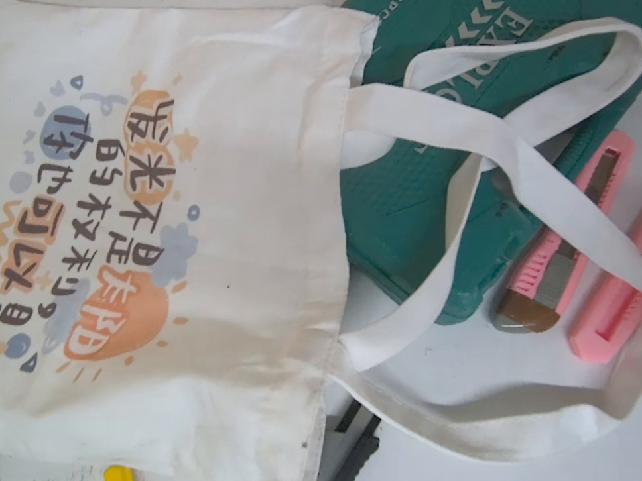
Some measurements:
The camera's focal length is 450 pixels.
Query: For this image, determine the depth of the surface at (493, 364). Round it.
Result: 0.30 meters.
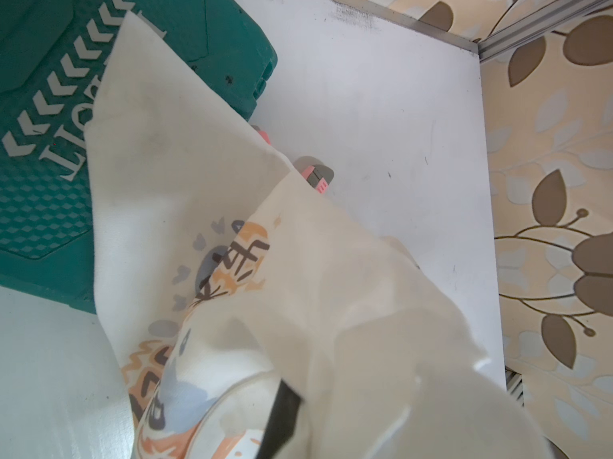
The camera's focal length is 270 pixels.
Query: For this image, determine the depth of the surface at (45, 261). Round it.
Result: 0.15 meters.
